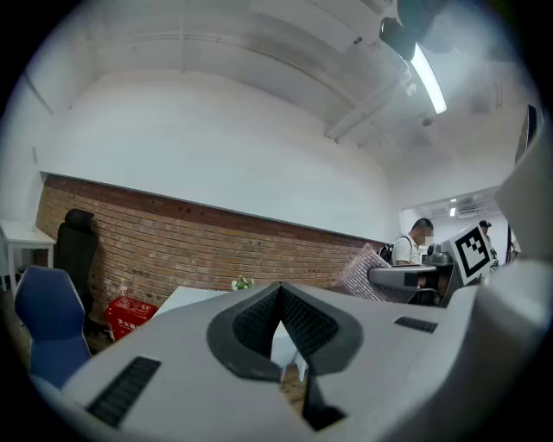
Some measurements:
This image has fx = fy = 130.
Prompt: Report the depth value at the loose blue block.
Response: I'd need a view that shows the loose blue block, and this one doesn't.

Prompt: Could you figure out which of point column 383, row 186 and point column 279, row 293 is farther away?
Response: point column 383, row 186

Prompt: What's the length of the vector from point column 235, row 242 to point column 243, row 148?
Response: 0.83 meters

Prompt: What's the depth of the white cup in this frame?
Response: I can't spot any white cup.

